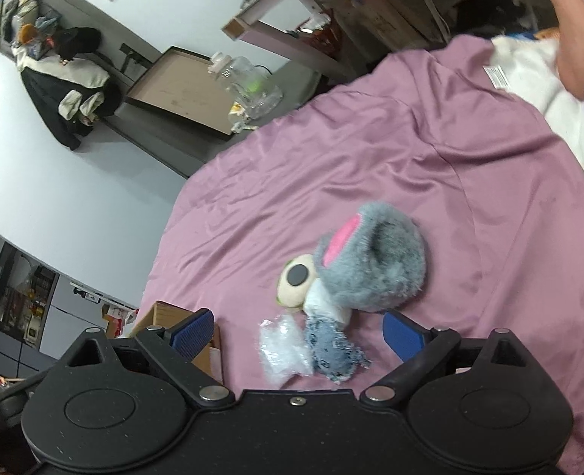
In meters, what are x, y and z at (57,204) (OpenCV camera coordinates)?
(-1.274, -0.188, 1.134)

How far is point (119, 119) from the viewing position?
132.7 centimetres

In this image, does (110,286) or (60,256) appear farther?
(110,286)

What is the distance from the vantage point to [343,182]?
0.323 metres

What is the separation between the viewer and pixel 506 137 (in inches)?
7.73

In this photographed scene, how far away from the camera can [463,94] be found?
0.838 feet

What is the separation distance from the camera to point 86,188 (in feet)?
4.171

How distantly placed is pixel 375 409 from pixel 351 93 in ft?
1.448

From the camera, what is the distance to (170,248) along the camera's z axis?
65.6 centimetres

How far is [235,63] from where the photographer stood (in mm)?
622

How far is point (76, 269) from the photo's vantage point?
1.192 m

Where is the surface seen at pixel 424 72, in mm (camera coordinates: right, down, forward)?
(164, -208, 283)

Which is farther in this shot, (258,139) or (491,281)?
(258,139)

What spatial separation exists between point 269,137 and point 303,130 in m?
0.101

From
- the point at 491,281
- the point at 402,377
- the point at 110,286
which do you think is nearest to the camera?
the point at 402,377

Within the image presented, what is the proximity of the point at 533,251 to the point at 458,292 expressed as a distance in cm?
6.8

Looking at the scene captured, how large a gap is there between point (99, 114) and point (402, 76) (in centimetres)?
141.6

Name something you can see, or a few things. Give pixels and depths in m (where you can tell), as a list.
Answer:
- open cardboard box (165, 313): 0.305 m
- cream eyeball plush (295, 284): 0.272 m
- clear plastic bag (282, 349)
- blue patterned cloth (333, 349): 0.210 m
